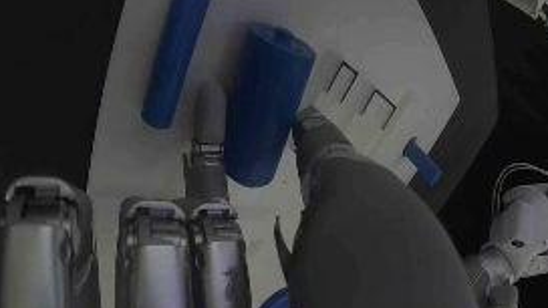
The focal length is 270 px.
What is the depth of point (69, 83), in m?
0.10
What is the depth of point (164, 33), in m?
0.10
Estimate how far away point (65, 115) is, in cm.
10.4
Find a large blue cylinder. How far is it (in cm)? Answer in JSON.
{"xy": [275, 67], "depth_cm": 10.9}
